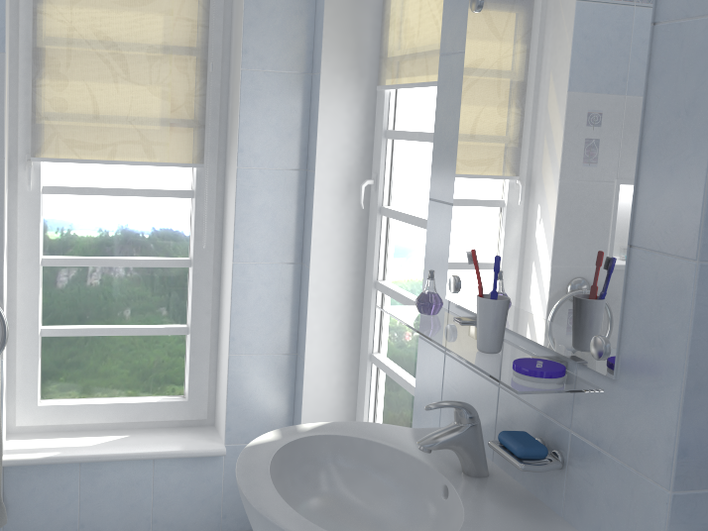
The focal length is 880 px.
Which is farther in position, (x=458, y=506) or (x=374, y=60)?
(x=374, y=60)

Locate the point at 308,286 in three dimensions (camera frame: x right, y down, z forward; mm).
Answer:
(-157, 74, 3052)

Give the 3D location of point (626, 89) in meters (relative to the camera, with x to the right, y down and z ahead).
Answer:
(0.42, -0.27, 1.38)

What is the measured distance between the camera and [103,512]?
3.05 m

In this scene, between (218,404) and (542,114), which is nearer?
(542,114)

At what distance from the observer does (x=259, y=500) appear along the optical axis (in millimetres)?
1521

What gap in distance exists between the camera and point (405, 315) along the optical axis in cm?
185

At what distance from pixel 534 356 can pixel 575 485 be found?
227mm

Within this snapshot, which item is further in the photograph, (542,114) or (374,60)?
(374,60)

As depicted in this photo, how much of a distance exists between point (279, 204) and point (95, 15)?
0.90 metres

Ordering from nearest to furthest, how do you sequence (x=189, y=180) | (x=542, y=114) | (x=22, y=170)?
(x=542, y=114) → (x=22, y=170) → (x=189, y=180)

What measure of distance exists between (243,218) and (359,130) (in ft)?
1.65

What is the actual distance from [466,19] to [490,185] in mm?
390

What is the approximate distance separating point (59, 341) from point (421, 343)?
5.14ft

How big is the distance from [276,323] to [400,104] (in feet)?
2.94

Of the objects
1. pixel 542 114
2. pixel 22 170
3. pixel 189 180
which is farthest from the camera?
pixel 189 180

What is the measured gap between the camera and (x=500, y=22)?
5.76 ft

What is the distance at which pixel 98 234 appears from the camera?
3083 mm

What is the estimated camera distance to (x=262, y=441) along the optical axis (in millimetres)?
1804

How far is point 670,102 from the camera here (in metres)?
1.29

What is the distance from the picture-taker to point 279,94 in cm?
300

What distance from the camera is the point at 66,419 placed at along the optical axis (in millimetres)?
3142

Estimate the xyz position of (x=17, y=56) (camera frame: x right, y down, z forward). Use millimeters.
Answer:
(-1142, -709, 2903)
